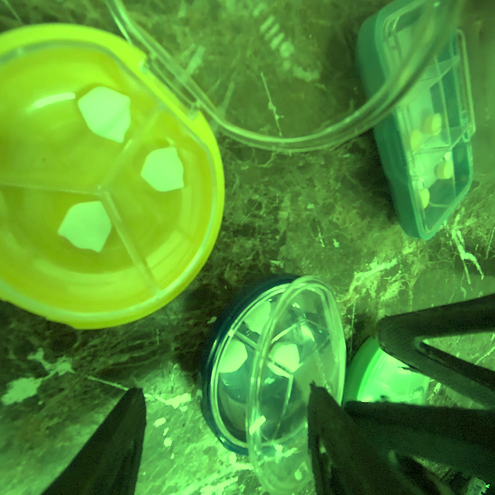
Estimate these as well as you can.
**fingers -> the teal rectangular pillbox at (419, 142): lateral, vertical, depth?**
That's 0.110 m to the right, 0.067 m up and 0.102 m forward.

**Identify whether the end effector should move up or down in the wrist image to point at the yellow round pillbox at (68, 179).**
Up, toward the yellow round pillbox at (68, 179).

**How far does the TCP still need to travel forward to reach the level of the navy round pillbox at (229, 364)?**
Looks like 0.020 m.

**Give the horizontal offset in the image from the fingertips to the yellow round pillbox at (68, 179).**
Maybe 0.045 m to the left.

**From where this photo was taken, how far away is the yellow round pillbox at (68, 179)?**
Approximately 0.080 m.

